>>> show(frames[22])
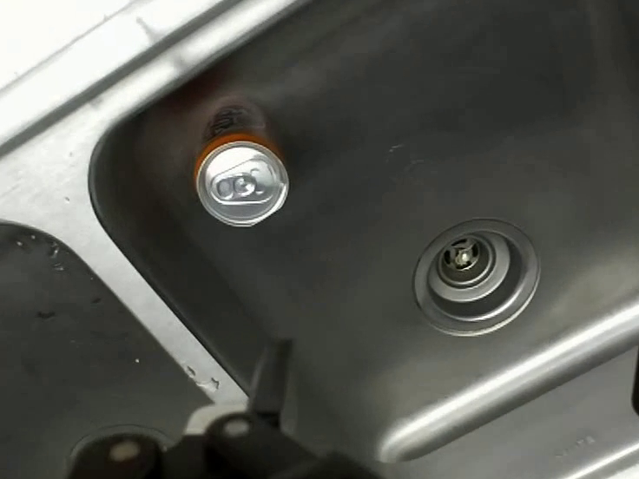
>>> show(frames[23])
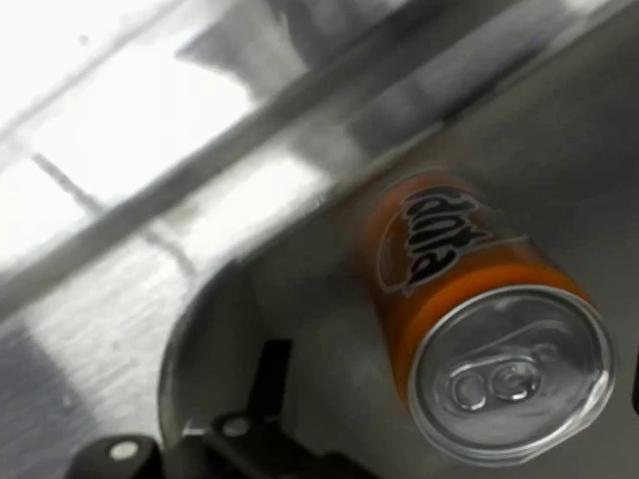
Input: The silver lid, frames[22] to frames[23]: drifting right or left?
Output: Right
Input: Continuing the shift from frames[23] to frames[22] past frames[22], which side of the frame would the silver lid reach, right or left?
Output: Left
